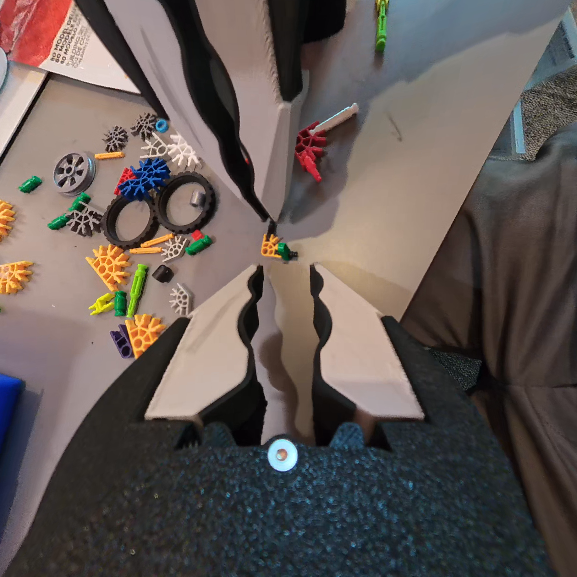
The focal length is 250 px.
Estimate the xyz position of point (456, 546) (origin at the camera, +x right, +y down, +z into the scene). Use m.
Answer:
(0.027, 0.041, 0.039)

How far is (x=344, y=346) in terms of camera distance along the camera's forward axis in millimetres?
81

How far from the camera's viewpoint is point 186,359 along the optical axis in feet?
0.25

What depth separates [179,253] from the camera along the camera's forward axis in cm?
17.2

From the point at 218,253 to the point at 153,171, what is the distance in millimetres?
77

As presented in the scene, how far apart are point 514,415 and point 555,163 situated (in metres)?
0.22

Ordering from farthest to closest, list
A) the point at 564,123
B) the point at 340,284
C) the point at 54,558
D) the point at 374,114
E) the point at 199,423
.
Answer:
1. the point at 564,123
2. the point at 374,114
3. the point at 340,284
4. the point at 199,423
5. the point at 54,558

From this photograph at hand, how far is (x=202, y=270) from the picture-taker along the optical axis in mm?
170

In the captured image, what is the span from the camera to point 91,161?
20.6 cm

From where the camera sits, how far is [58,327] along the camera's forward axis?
0.608 ft

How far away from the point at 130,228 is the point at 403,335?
19.6 centimetres

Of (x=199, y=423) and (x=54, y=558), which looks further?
(x=199, y=423)

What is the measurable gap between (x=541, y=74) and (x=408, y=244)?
24.70 inches

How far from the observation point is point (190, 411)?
63 millimetres

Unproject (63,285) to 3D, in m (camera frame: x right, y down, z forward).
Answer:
(-0.171, -0.003, 0.192)

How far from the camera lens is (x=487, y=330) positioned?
0.742 ft

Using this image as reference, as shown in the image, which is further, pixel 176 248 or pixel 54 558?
pixel 176 248

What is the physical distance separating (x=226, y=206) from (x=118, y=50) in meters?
0.09

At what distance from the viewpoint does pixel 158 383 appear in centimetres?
6.9

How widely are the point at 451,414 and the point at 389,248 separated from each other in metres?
0.10

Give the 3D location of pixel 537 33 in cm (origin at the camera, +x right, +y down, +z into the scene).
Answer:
(14.5, -14.9, 15.1)

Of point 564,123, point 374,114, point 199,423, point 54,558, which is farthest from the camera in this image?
point 564,123
